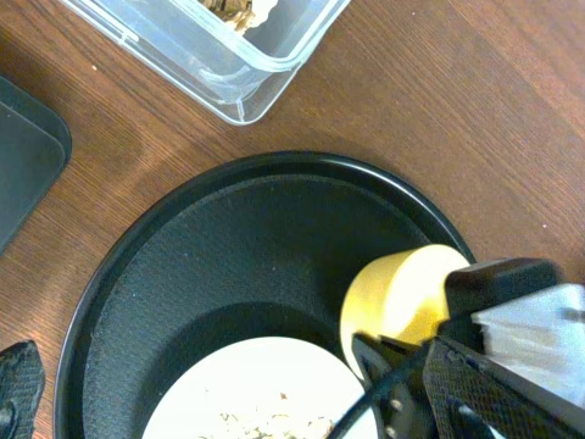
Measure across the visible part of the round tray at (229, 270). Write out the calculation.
Physical size ≈ 30.5 cm
Opposite edges: (64, 347), (430, 203)
Apparent size = √((430 - 64)² + (347 - 203)²) = 393 px
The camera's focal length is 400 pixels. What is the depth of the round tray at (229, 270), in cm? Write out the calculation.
Distance from the camera = focal length · physical size / apparent size = 400 · 30.5 / 393 = 31.0 cm
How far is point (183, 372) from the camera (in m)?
0.295
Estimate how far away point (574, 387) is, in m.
0.164
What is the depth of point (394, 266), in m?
0.285
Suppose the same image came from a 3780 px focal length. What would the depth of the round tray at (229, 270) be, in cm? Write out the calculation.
Distance from the camera = focal length · physical size / apparent size = 3780 · 30.5 / 393 = 293.4 cm
